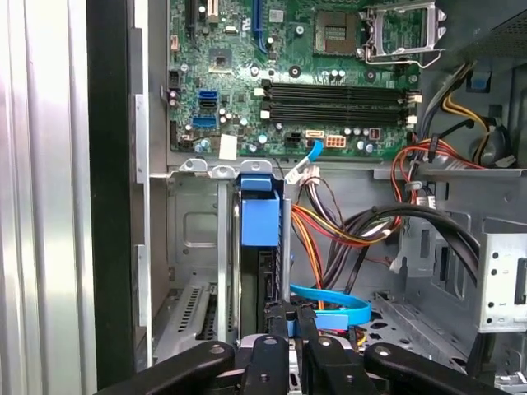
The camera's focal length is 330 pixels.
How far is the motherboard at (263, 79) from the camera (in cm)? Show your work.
True span ≈ 24.2 cm
Endpoints: (169, 79), (418, 79)
Span in pixels = 418 - 169 = 249 px
Depth = focal length × true span / span in pixels = 330 × 24.2 / 249 = 32.1 cm
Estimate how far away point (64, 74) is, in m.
0.313
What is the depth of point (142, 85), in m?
0.161
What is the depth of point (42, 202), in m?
0.321
